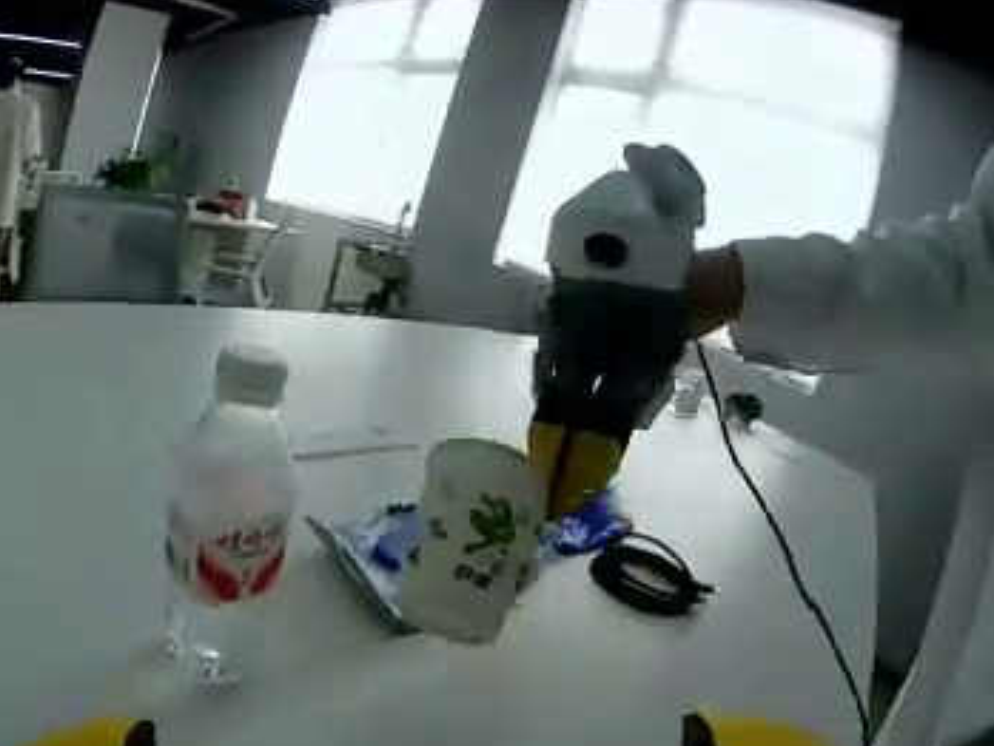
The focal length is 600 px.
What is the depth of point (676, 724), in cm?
35.5
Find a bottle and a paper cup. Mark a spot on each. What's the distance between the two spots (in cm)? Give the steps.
Bottle: at (234, 465), depth ≈ 24.8 cm
Paper cup: at (468, 573), depth ≈ 25.8 cm
Offset across the image ≈ 11.1 cm
Depth offset = 25.8 - 24.8 = 1.0 cm
Straight-line distance = √(offset across the image² + depth offset²) = √(11.1² + 1.0²) = 11.1 cm
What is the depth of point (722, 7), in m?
1.99
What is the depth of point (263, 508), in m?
0.26
